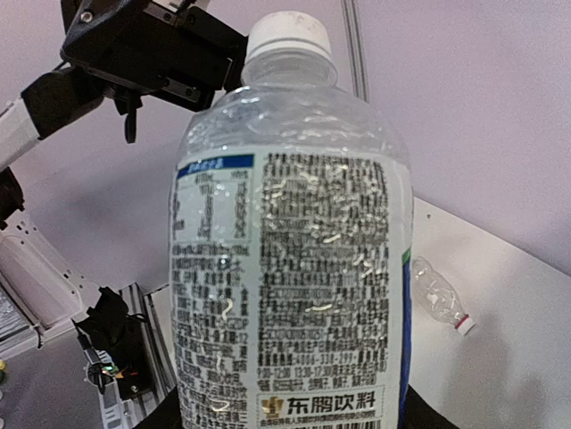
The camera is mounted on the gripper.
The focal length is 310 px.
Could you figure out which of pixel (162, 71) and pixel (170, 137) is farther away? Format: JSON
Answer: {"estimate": "pixel (170, 137)"}
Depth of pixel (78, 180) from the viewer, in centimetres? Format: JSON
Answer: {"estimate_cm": 52.3}
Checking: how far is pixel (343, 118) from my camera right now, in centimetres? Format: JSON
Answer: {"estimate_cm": 6.3}
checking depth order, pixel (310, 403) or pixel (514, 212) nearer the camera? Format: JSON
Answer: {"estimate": "pixel (310, 403)"}
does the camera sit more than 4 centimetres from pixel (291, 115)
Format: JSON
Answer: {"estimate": true}
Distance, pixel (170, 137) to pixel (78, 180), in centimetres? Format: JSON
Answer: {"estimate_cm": 21.9}
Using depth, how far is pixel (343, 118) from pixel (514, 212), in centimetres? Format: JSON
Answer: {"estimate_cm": 66.2}
